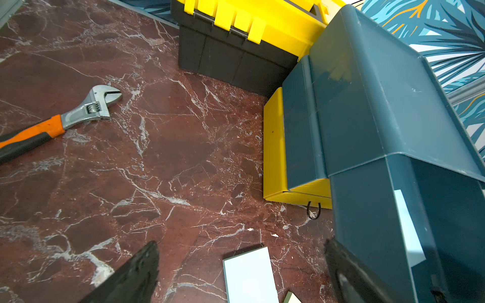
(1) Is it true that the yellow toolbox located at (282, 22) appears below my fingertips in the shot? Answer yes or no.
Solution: No.
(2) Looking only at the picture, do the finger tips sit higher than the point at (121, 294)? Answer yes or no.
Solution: Yes.
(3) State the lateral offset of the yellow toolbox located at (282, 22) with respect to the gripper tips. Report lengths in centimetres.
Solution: Should be 6.3 centimetres to the right.
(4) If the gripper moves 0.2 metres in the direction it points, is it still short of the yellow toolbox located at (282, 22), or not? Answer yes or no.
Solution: yes
